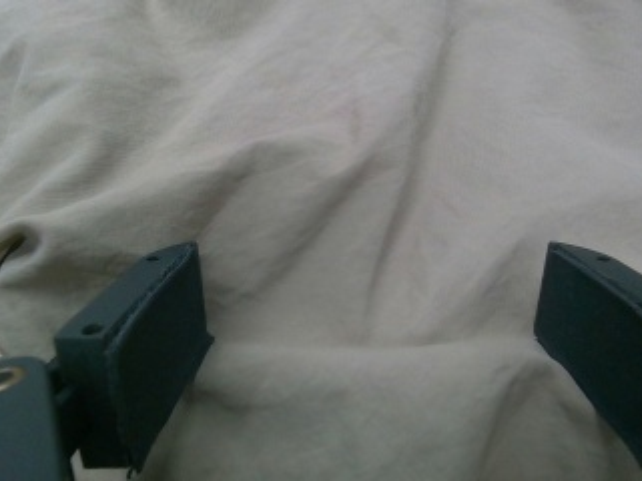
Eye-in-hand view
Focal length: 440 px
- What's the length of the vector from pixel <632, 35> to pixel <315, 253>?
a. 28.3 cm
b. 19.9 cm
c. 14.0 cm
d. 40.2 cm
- c. 14.0 cm
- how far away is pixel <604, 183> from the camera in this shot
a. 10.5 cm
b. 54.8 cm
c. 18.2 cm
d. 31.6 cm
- a. 10.5 cm
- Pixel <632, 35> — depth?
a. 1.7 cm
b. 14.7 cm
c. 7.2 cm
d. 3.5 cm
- b. 14.7 cm
